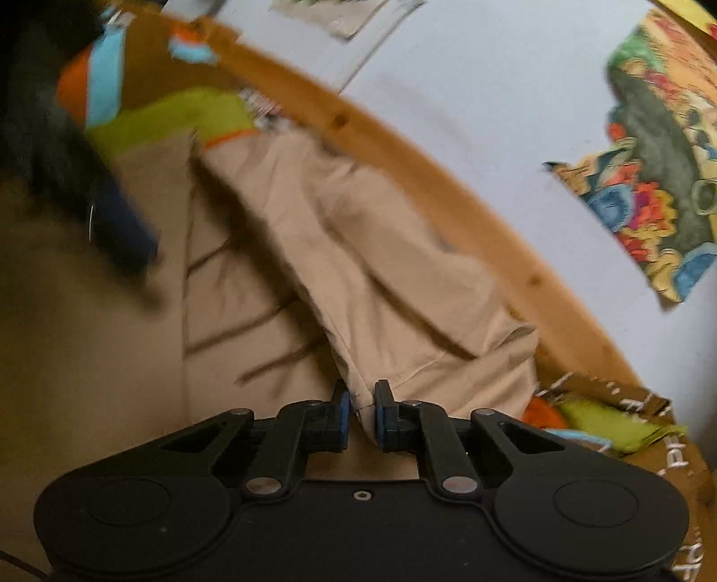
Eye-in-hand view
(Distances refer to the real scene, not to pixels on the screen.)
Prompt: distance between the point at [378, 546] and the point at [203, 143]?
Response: 15.2 inches

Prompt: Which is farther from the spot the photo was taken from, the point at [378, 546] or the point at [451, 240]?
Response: The point at [451, 240]

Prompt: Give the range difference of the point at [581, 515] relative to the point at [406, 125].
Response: -13.8 inches

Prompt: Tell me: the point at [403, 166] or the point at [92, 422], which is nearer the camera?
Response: The point at [92, 422]

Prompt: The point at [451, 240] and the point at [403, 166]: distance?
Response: 3.8 inches

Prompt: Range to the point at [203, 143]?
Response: 12.0 inches

